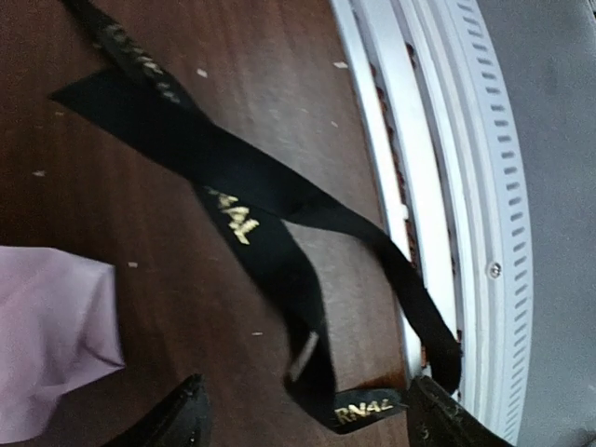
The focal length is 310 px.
I can touch the paper near (x=59, y=328) with my fingertips by moving 110 mm left, 6 mm up and 13 mm forward.
